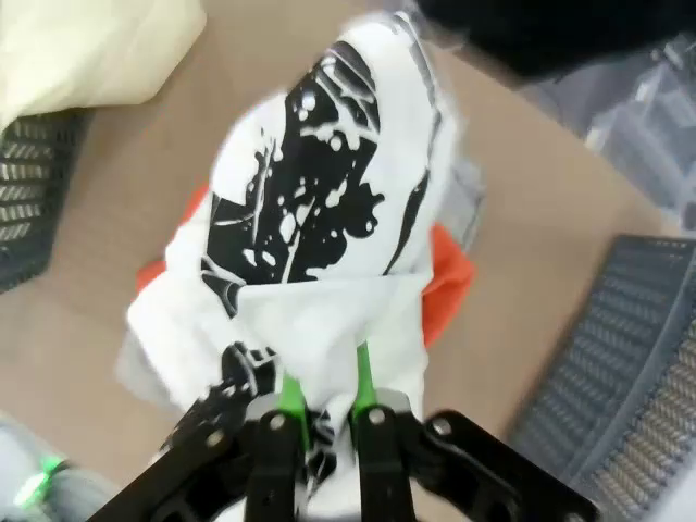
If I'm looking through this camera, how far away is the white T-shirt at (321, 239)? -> Estimated at 11.1 cm.
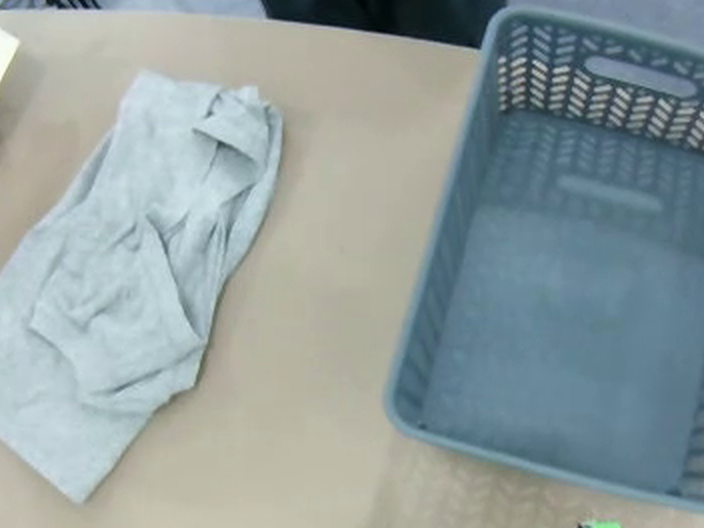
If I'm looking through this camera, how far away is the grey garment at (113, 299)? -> Estimated at 56.2 cm.
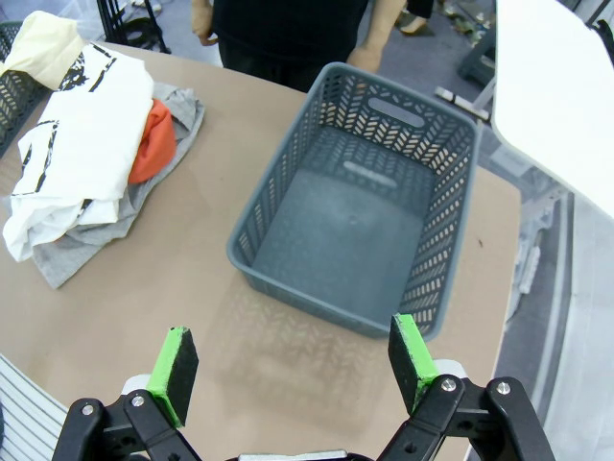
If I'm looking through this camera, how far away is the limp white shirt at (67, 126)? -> Estimated at 35.5 cm.
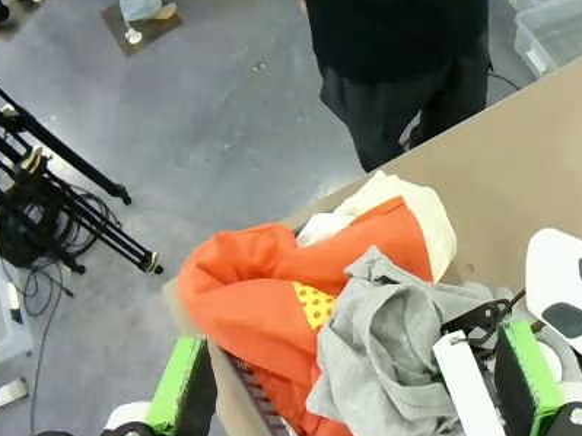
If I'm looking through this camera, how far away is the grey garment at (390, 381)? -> Estimated at 39.4 cm.
